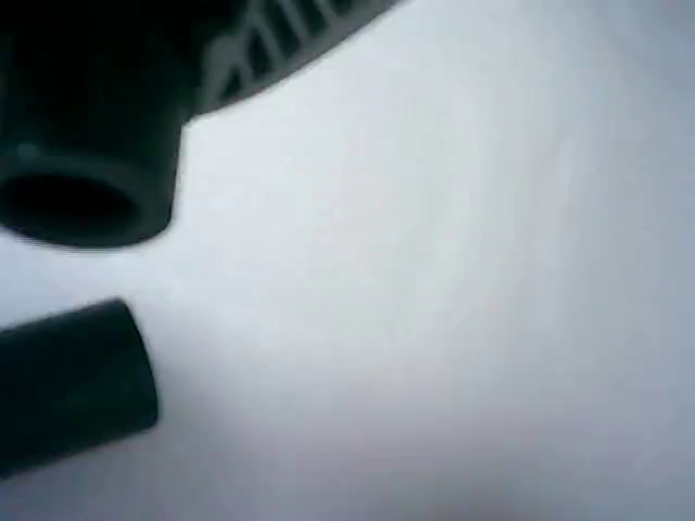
The camera sees pixel <162, 353> at a depth of 0.20 meters.
Pixel <251, 112> lies at roughly 0.17 meters from the camera.
Looking through the camera, pixel <190, 189> is about 0.18 meters away.
From the lens, pixel <368, 45> is about 0.17 meters away.
The distance from pixel <190, 189> to pixel <251, 112> is 0.04 meters.
